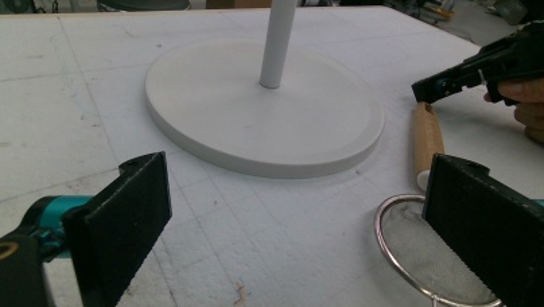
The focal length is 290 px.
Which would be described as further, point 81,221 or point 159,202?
point 159,202

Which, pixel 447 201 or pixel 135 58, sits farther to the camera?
pixel 135 58

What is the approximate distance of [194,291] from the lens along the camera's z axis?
0.442 feet

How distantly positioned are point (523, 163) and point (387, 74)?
16.4 cm

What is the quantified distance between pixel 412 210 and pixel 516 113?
0.631 ft

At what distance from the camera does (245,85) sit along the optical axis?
26.0 centimetres

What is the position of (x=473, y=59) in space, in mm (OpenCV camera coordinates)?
(195, -91, 283)

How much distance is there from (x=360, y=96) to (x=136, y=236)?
25.0cm

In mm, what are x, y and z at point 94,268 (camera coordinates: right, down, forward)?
(-36, 24, 59)

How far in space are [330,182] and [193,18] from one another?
310 mm

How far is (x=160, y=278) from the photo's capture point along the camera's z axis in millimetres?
136

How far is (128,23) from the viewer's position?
0.341 meters

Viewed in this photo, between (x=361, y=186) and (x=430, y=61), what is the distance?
1.023 feet

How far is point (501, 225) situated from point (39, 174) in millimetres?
212

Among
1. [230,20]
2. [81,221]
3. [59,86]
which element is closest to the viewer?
[81,221]

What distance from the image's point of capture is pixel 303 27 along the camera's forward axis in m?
0.432

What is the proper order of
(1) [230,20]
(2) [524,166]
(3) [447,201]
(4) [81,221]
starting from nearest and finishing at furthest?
(4) [81,221]
(3) [447,201]
(2) [524,166]
(1) [230,20]

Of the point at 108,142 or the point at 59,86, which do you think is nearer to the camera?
the point at 108,142

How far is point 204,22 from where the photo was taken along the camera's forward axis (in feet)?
1.261

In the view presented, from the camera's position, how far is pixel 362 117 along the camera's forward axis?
0.831 ft

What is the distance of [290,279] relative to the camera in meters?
0.147

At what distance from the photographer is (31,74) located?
236mm

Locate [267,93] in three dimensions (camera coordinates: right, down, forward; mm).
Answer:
(-4, -52, 256)
